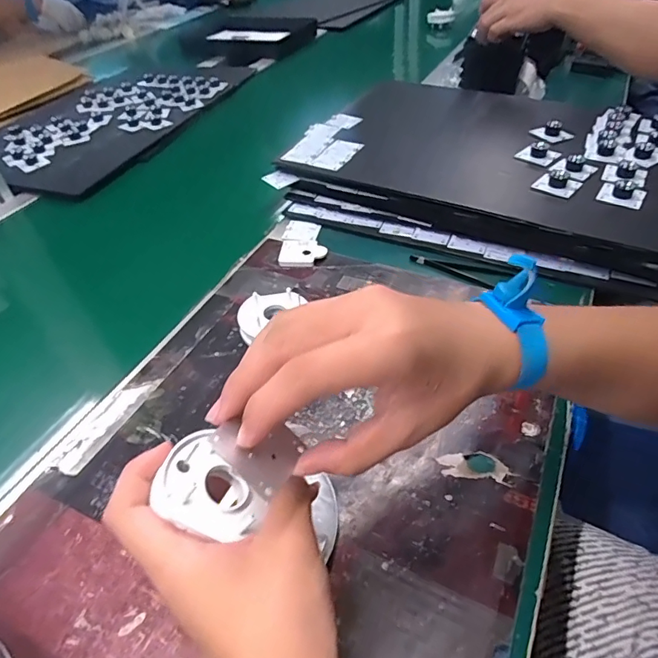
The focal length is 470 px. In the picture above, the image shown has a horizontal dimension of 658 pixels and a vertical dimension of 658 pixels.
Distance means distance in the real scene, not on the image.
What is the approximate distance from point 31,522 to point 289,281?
330 mm

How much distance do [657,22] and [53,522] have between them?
935 mm

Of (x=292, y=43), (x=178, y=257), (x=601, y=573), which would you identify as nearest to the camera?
(x=601, y=573)

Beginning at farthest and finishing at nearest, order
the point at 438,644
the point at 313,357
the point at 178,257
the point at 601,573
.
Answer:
the point at 178,257 → the point at 601,573 → the point at 438,644 → the point at 313,357

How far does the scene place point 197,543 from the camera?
230 mm

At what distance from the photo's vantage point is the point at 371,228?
23.95 inches

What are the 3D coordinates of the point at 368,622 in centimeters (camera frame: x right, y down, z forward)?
(2.5, 18.9, 30.3)

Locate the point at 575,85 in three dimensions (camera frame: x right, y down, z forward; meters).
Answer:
(0.569, -0.562, 1.089)

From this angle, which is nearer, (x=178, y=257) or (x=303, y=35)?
(x=178, y=257)

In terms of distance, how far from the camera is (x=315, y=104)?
52.53 inches

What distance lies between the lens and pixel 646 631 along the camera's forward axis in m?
0.432

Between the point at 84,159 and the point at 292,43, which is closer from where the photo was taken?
the point at 84,159

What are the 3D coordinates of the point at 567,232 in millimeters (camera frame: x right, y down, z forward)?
(253, -102, 500)

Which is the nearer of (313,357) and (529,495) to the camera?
(313,357)

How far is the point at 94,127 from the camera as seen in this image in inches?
35.14

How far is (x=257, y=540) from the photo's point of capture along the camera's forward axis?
0.224m

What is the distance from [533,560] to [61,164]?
86.3 centimetres

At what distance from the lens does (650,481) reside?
3.377ft

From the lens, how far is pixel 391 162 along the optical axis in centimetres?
62.4

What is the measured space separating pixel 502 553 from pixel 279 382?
228 mm

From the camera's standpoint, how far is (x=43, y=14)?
1.430 m

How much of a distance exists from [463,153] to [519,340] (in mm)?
463

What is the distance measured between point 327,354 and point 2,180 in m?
0.758
